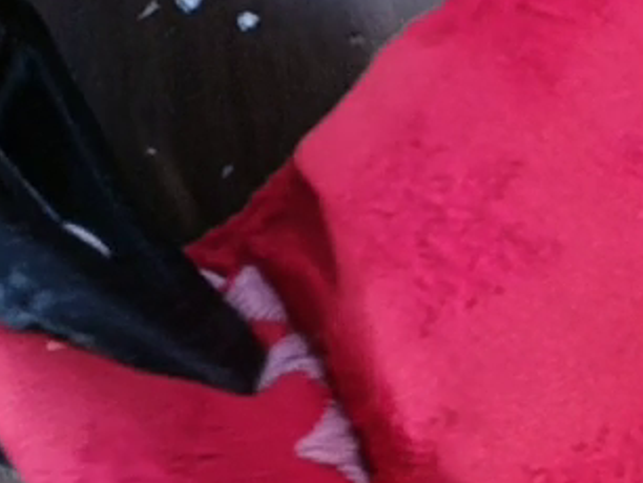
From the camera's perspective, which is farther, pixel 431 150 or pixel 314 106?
pixel 314 106

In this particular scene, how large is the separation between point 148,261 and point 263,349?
0.017 meters

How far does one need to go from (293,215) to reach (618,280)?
0.043 m

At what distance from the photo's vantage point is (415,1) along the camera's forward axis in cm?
9.6

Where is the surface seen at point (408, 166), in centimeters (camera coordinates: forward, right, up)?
(8.3, 1.0, 0.9)

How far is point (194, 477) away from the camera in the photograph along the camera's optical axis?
0.235 ft

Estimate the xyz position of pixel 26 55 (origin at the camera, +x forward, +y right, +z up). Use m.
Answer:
(0.101, -0.045, 0.029)

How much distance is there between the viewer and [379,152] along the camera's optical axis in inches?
3.38

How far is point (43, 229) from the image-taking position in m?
0.071

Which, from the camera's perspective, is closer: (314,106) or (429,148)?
(429,148)

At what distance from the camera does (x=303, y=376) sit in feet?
0.274

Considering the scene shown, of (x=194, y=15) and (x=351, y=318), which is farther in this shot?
(x=194, y=15)

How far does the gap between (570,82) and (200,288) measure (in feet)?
0.161

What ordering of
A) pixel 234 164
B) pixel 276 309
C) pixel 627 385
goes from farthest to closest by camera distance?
pixel 234 164
pixel 276 309
pixel 627 385

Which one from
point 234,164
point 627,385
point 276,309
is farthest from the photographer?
point 234,164

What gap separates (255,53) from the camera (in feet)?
0.364

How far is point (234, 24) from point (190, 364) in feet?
0.202

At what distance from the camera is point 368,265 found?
0.272 feet

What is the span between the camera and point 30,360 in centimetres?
7.2

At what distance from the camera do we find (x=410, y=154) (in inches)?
3.28

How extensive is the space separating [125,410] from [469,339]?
38mm

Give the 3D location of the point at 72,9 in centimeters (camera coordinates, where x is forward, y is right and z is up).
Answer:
(13.9, -5.1, 5.0)

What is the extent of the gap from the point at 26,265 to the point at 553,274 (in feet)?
0.179
